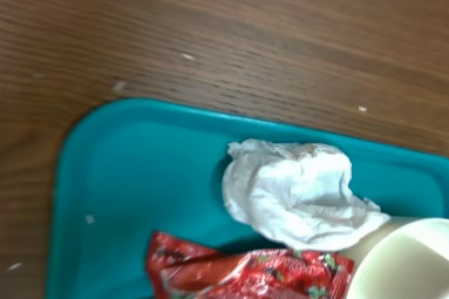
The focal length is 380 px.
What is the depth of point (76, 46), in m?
0.22
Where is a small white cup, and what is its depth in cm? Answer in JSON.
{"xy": [419, 285], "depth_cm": 23.5}
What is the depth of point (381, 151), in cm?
27.0
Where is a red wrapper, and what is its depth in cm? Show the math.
Position in the image: (281, 284)
Endpoints: (145, 268), (346, 292)
Size in the image = √((346 − 145)² + (292 − 268)²) = 202 px
Physical size ≈ 13.3 cm
Depth = focal length × physical size ÷ size in the image = 380 × 13.3 ÷ 202 = 25.0 cm
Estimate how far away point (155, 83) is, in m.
0.24
